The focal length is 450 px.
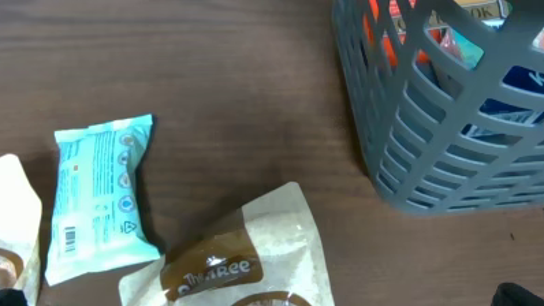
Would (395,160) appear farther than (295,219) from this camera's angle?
No

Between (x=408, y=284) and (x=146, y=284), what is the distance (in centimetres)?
19.2

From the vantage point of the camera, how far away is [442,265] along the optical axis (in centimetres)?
34.2

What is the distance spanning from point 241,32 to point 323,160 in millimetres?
160

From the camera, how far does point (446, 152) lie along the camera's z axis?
22.3cm

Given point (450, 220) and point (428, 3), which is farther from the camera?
point (450, 220)

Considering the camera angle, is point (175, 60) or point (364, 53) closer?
point (364, 53)

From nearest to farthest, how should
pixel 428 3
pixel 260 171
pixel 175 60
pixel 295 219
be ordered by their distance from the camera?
pixel 428 3
pixel 295 219
pixel 260 171
pixel 175 60

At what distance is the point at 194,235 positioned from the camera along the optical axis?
1.127 feet

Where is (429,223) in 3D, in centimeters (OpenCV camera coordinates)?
(12.3, 5.5, 35.7)

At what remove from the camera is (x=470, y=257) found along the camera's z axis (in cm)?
34.5

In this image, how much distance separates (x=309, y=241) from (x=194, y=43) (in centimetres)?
24.0

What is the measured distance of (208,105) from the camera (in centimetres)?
40.4

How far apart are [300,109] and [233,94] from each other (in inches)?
2.48

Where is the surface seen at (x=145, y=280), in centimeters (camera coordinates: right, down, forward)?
(-9.4, 9.5, 32.3)

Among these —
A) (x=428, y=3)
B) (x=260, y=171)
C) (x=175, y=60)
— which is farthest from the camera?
(x=175, y=60)

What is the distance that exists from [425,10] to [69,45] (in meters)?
0.378

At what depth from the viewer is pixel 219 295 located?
28.2 cm

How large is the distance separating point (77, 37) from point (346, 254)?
13.24 inches

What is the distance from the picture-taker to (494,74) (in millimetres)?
160

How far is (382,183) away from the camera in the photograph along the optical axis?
0.331 metres

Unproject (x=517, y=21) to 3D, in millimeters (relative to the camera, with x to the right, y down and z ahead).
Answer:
(71, -39, 135)

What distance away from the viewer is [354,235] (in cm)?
35.1
